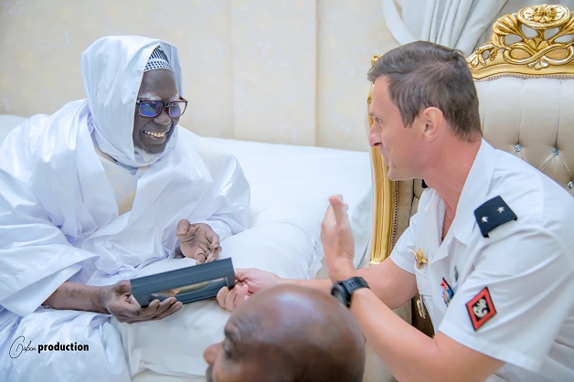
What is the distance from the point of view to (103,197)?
5.98ft

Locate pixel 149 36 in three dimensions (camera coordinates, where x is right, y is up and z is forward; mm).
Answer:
(-974, 1097, 3756)

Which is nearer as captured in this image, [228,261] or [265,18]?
[228,261]

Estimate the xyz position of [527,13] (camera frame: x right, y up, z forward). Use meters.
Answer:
(0.82, 0.60, 1.80)

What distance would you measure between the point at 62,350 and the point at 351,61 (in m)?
2.53

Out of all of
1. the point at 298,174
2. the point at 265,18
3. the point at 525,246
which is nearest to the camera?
the point at 525,246

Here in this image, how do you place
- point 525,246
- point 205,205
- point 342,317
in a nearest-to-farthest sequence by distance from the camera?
point 342,317
point 525,246
point 205,205

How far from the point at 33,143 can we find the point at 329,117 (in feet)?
7.00

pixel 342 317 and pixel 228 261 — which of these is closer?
pixel 342 317

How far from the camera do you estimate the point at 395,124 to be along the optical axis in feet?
4.42

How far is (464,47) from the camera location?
9.11 feet

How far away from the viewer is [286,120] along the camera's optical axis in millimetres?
3570

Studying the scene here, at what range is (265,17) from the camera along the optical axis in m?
3.37

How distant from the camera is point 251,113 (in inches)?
143

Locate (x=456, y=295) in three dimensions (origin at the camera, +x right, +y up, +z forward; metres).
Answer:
(0.38, -0.23, 1.18)

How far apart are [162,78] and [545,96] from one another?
1310 millimetres

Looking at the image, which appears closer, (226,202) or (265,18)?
(226,202)

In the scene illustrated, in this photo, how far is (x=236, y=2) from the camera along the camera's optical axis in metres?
3.40

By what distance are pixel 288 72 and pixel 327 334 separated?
9.44 feet

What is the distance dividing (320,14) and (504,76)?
5.85 ft

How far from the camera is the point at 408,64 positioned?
135 cm

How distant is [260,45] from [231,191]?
155 cm

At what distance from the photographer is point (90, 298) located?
1575 mm
